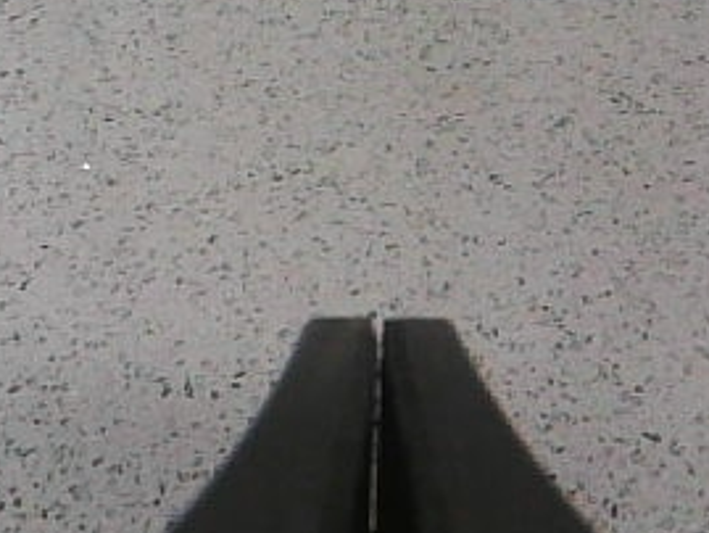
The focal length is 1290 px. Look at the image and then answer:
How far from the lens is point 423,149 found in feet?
1.171

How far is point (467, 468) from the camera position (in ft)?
0.290

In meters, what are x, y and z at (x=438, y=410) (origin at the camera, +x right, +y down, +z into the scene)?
(0.006, 0.010, 0.096)

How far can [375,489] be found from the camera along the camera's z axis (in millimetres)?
103

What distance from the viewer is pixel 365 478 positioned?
0.093 meters

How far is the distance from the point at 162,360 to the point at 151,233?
0.040 meters

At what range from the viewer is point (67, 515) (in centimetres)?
29.5

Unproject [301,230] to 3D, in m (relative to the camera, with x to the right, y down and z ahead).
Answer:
(-0.014, -0.009, 0.340)

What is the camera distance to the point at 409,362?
0.104 metres

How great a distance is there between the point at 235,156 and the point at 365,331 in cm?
25.0

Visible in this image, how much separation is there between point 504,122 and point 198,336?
0.347 feet

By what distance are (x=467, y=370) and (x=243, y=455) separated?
2.0 cm

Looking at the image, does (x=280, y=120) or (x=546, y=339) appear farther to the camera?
(x=280, y=120)

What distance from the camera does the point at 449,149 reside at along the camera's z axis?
0.357 meters

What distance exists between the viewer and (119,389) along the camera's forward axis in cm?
31.4

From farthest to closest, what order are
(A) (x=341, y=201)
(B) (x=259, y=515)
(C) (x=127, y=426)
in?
(A) (x=341, y=201), (C) (x=127, y=426), (B) (x=259, y=515)

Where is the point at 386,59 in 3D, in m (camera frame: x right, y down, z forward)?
(0.009, -0.061, 0.379)

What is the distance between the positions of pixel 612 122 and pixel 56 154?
0.509 ft

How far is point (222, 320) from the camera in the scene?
0.325m

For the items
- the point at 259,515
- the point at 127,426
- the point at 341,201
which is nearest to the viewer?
the point at 259,515

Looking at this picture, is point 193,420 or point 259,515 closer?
point 259,515

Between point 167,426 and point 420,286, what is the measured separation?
0.070m

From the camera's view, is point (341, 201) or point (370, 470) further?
point (341, 201)
